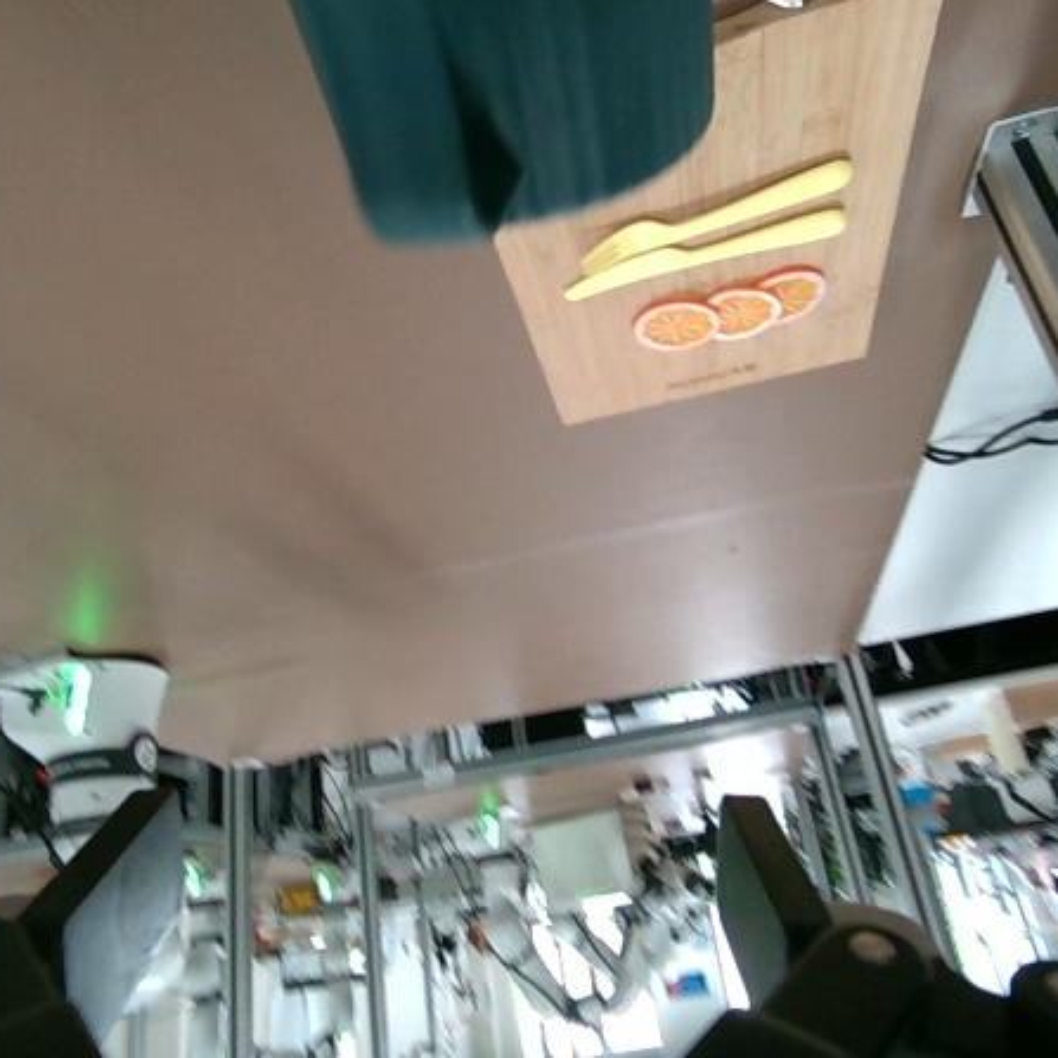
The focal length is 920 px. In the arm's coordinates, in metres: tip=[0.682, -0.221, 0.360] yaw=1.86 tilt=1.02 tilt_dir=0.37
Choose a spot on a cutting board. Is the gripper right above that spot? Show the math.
Cutting board: pixel (817, 86)
Spot straight below the gripper: above the image
Gap right in the image ≈ 0.222 m
Gap up in the image ≈ -0.145 m
Image right, in the arm's axes = (cos(yaw), sin(yaw)) = (cos(1.86), sin(1.86)) = (-0.285, 0.958)
Image up, in the arm's axes = (-sin(yaw), cos(yaw)) = (-0.958, -0.285)
Move = gap right * image right + gap up * image up = 0.222 * (-0.285, 0.958) + (-0.145) * (-0.958, -0.285) = (0.076, 0.254) m
New position = tip + move = (0.682, -0.221) + (0.076, 0.254) = (0.758, 0.033) m
Distance to move = sqrt(0.076^2 + 0.254^2) = 0.265 m
Lined up (within 0.02 m)? 0.265 >= 0.02, so no
